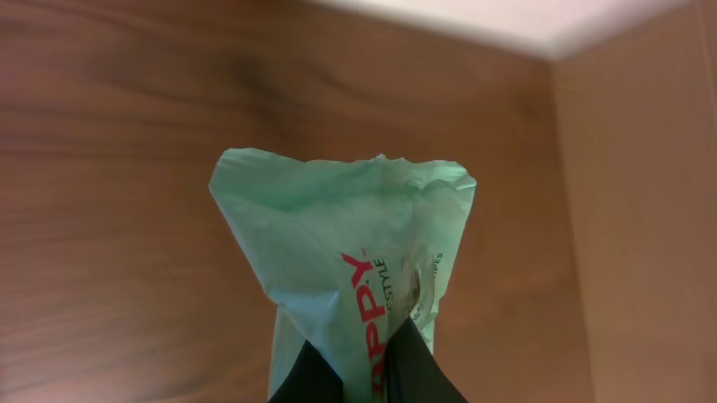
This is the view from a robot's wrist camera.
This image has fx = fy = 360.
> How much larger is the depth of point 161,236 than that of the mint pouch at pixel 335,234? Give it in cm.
19.3 cm
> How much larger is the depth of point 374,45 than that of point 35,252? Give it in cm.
15.9 cm
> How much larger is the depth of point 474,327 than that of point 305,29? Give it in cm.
6.9 cm
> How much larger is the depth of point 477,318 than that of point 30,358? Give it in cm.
19.7 cm
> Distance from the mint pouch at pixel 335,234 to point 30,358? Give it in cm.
26.9 cm
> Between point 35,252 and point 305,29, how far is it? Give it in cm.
28.5 cm
